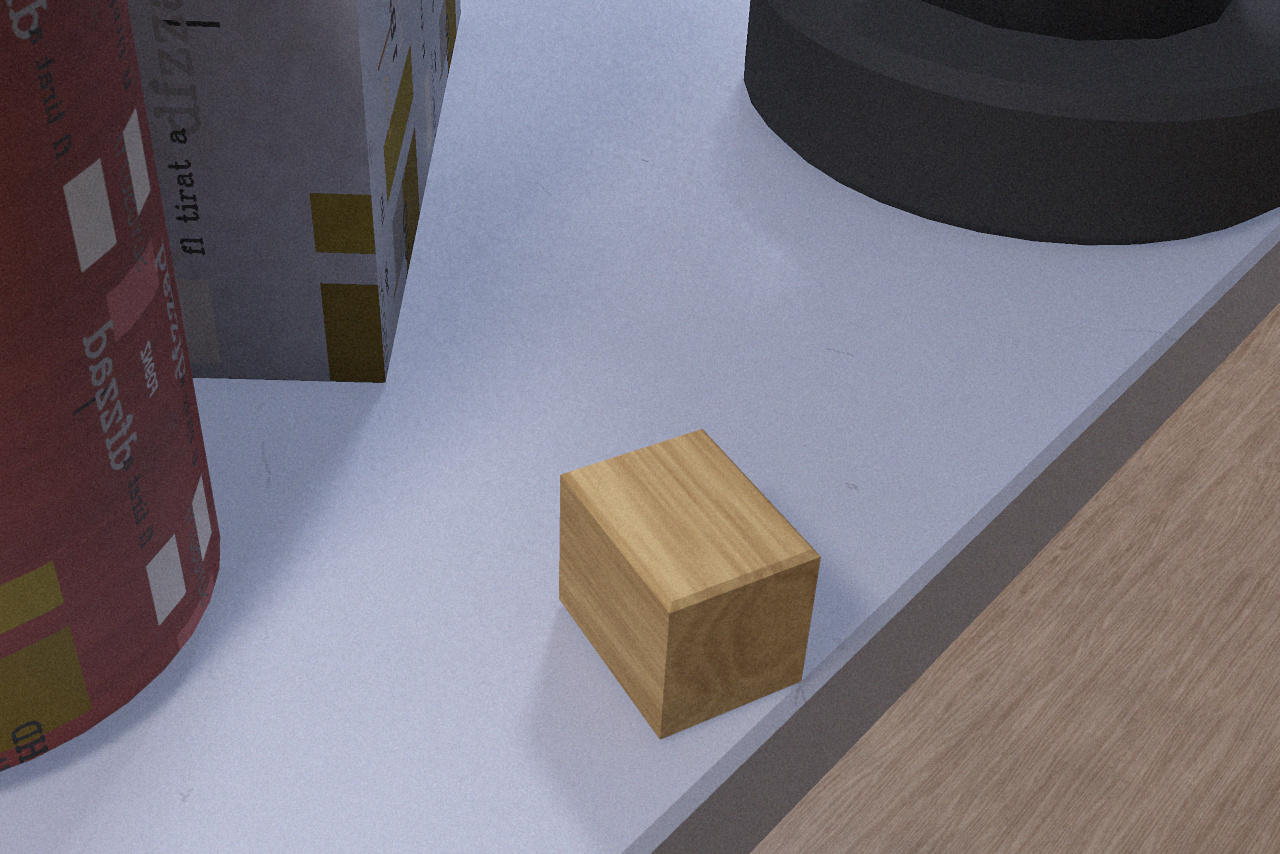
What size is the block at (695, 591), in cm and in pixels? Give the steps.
Real size ≈ 3.9 cm
Edges: (637, 450), (742, 705)
Size in pixels = √((742 − 637)² + (705 − 450)²) = 276 px
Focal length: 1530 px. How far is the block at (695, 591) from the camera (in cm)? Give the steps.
Distance from the camera = focal length × real size ÷ size in pixels = 1530 × 3.9 ÷ 276 = 21.6 cm
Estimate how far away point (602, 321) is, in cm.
29.5
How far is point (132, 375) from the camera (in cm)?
18.8
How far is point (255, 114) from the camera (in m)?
0.24
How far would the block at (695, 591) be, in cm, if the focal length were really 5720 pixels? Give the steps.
Distance from the camera = focal length × real size ÷ size in pixels = 5720 × 3.9 ÷ 276 = 80.8 cm
